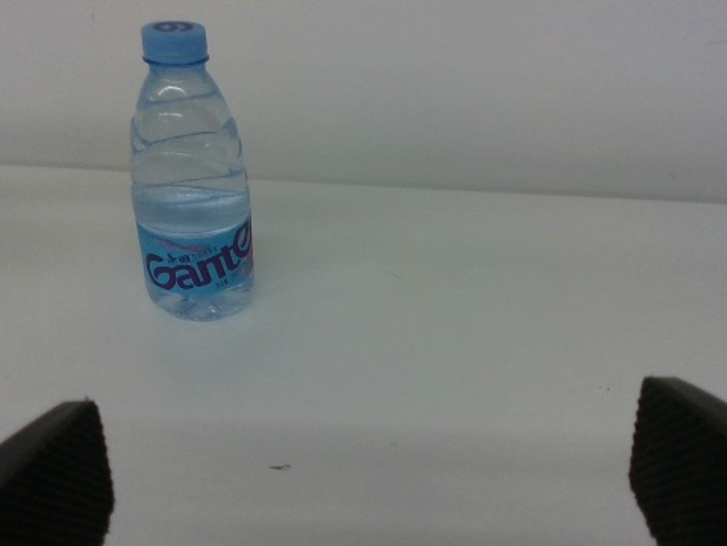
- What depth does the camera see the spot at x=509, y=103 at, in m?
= 0.617
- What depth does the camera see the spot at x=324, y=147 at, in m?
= 0.634
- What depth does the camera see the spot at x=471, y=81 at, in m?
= 0.605
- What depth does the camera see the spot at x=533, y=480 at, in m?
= 0.327
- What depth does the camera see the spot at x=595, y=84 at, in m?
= 0.610
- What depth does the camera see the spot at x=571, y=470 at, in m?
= 0.335
